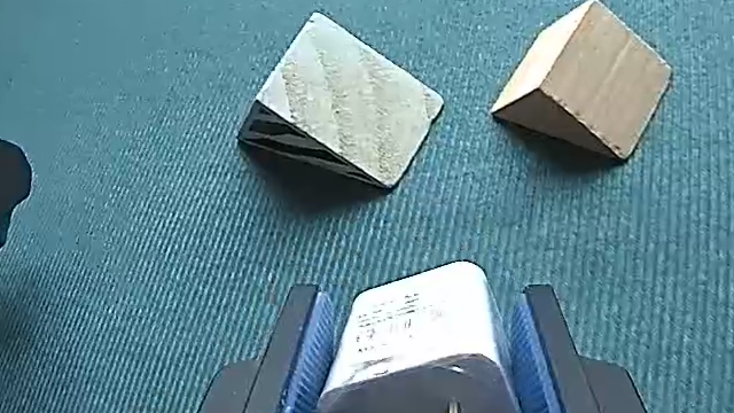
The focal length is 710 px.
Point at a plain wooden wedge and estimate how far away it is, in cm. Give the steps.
Pixel: (585, 84)
Endpoints: (555, 140), (627, 25)
Span in pixels = √((627 - 555)² + (140 - 25)²) = 136 px
Real span ≈ 3.2 cm
Depth = focal length · real span / span in pixels = 710 · 3.2 / 136 = 16.7 cm
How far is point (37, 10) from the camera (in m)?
0.301
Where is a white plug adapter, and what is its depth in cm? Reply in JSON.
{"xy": [421, 371], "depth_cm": 9.9}
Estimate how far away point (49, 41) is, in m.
0.278
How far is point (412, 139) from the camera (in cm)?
17.9
